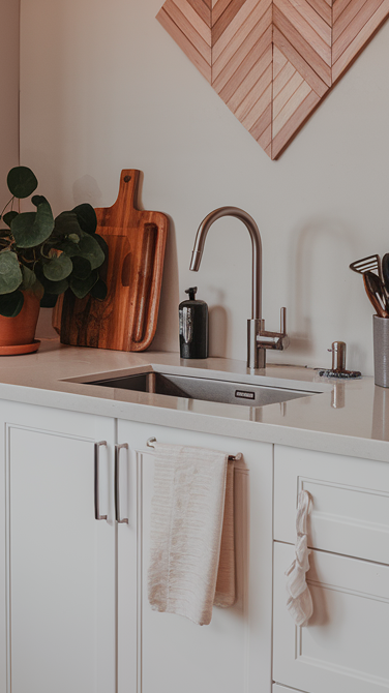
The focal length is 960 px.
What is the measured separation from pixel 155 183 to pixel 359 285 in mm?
699

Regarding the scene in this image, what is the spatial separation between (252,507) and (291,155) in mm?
982

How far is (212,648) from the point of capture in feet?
6.41

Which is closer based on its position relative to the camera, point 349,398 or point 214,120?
point 349,398

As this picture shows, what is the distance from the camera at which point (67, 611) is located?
218 cm

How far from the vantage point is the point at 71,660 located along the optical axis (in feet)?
7.17

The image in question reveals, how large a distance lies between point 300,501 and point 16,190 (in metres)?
1.31

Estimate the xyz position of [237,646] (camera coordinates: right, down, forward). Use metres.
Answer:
(0.08, 0.57, 1.92)

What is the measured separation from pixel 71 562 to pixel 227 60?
1326 millimetres

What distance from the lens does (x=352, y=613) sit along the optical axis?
1.76 metres

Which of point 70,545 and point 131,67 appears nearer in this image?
point 70,545

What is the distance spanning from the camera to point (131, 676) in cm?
208

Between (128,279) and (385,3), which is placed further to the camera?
(128,279)

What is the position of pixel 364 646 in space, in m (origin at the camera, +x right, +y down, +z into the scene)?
(0.29, 0.52, 1.75)

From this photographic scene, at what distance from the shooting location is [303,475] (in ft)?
5.86

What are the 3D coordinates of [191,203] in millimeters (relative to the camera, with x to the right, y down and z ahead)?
(-7, -397, 2644)

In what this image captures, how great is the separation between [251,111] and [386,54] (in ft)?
1.29

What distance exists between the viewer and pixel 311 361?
2.45m

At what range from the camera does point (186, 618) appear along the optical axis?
76.1 inches

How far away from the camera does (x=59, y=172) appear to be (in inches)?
117

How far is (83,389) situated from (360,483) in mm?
708
